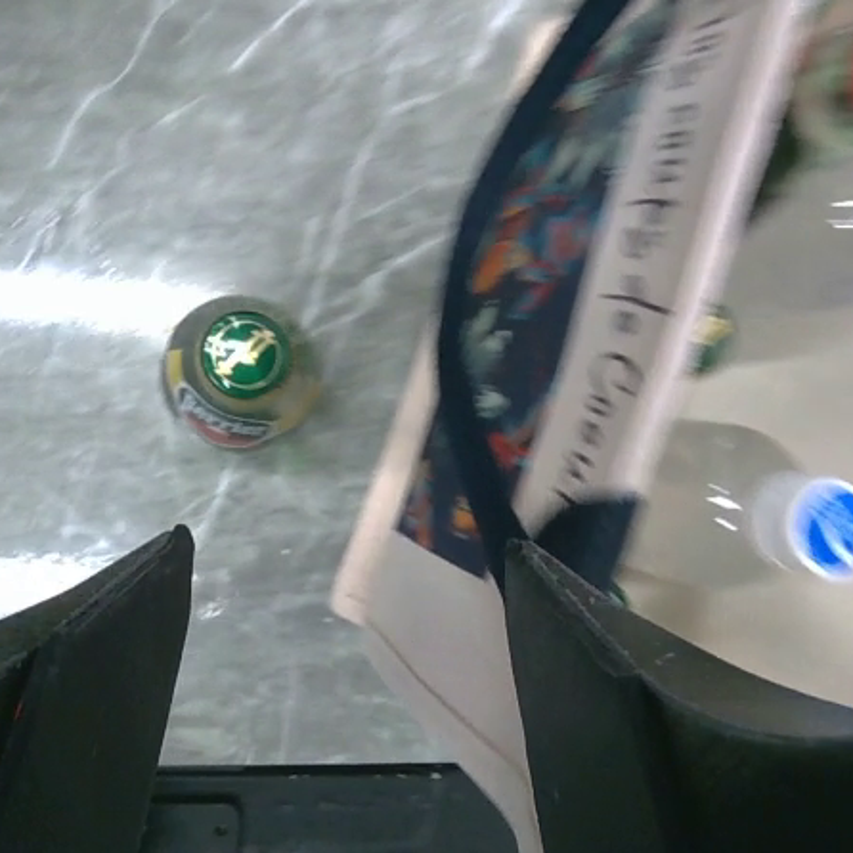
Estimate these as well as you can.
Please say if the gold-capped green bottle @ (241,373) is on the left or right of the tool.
left
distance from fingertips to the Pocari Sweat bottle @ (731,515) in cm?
about 15.2 cm
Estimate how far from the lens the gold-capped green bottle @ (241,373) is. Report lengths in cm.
about 20.8 cm
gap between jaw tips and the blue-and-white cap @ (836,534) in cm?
about 16.1 cm
